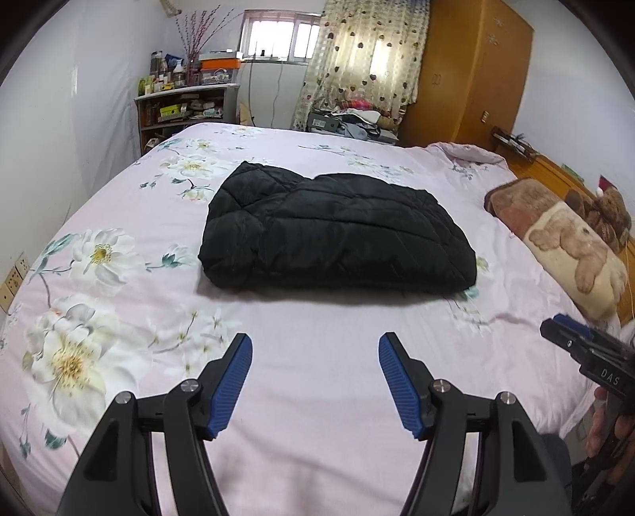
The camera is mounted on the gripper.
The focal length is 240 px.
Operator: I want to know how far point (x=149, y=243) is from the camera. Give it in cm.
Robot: About 33.8 centimetres.
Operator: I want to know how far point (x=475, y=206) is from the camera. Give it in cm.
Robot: About 79.4 centimetres.
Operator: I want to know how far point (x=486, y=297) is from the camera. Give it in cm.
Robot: About 42.1 centimetres.
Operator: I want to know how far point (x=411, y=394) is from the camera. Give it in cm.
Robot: About 7.2 centimetres.
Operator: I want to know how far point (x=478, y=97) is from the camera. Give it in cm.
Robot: About 94.7 centimetres.
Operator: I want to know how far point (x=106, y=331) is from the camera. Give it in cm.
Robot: About 21.8 centimetres.
